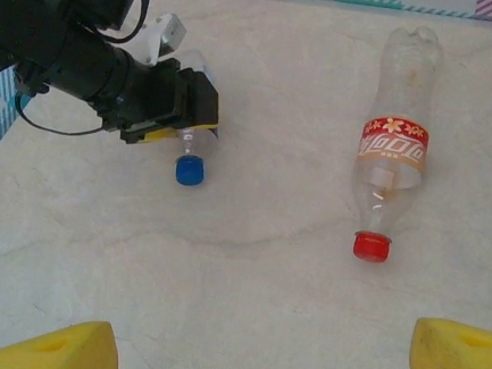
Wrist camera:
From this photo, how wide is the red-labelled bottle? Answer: 59 mm
